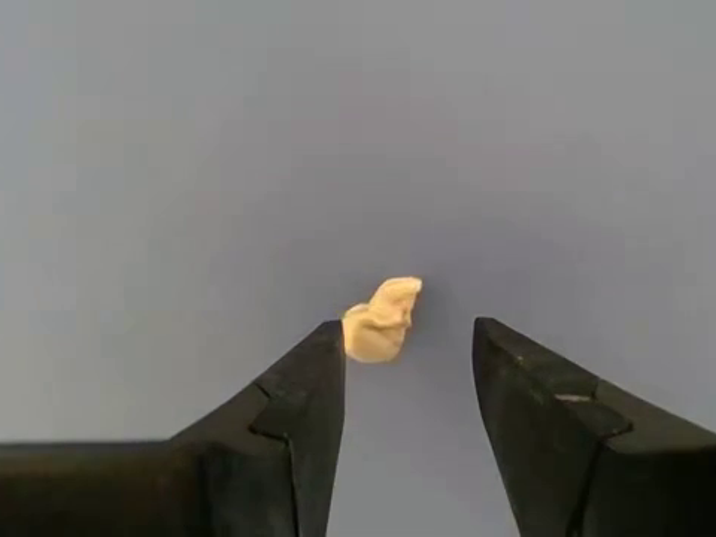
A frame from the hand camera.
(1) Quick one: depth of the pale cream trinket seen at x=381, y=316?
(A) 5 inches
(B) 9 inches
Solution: (A)
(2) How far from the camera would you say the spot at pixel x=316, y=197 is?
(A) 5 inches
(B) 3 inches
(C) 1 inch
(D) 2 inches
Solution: (A)
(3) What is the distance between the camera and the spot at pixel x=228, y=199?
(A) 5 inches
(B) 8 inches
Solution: (A)
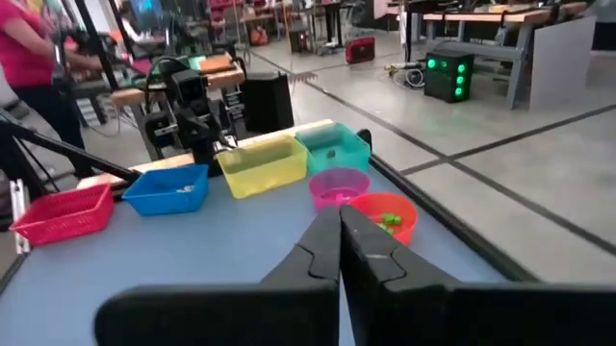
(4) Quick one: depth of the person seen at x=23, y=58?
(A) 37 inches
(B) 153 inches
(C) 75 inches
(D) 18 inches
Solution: (C)
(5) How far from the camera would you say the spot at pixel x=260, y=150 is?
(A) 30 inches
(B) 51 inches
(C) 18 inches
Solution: (A)
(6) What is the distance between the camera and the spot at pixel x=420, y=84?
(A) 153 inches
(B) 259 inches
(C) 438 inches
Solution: (A)
